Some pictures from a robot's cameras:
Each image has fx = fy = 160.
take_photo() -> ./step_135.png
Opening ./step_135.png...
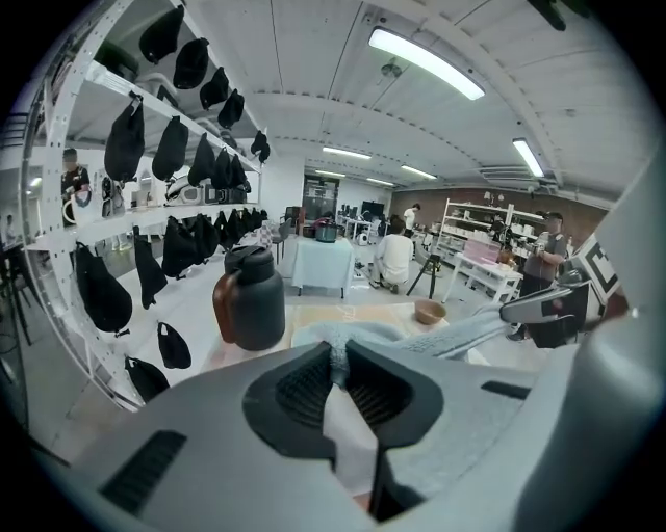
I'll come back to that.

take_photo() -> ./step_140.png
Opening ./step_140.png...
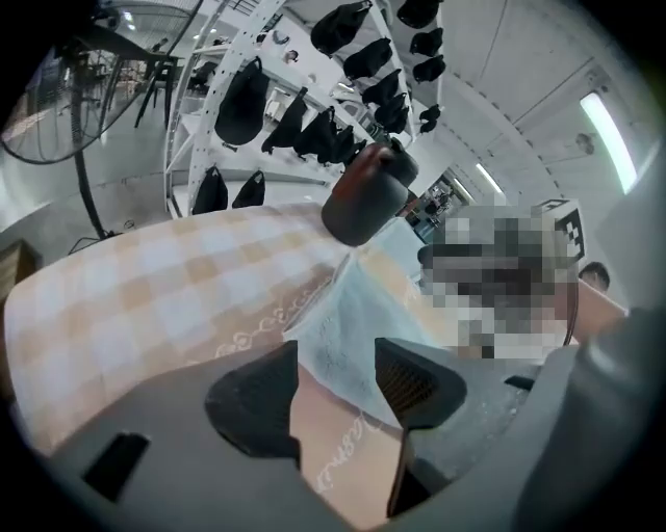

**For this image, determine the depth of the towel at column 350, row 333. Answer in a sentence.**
The z-distance from the camera to the towel at column 350, row 333 is 0.20 m.

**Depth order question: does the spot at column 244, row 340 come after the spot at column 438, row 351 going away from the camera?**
yep

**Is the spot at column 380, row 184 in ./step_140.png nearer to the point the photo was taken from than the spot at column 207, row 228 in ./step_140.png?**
nope

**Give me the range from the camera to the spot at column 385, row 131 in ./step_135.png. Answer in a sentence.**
The camera sees the spot at column 385, row 131 in ./step_135.png at a depth of 2.63 m.

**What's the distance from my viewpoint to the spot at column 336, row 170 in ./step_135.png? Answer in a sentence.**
In camera coordinates, the spot at column 336, row 170 in ./step_135.png has a depth of 5.14 m.

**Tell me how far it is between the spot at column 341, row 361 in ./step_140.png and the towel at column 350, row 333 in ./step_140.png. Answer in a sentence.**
Between the spot at column 341, row 361 in ./step_140.png and the towel at column 350, row 333 in ./step_140.png, the distance is 0.04 m.

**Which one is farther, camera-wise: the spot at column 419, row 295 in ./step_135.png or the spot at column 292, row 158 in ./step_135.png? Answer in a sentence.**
Between the spot at column 419, row 295 in ./step_135.png and the spot at column 292, row 158 in ./step_135.png, the one lying at greater depth is the spot at column 292, row 158 in ./step_135.png.

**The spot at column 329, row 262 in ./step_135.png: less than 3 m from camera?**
yep

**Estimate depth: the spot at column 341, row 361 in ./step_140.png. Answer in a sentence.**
Looking through the camera, the spot at column 341, row 361 in ./step_140.png is about 0.17 m away.

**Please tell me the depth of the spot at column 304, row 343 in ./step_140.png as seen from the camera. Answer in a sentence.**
The spot at column 304, row 343 in ./step_140.png has a depth from the camera of 0.16 m.

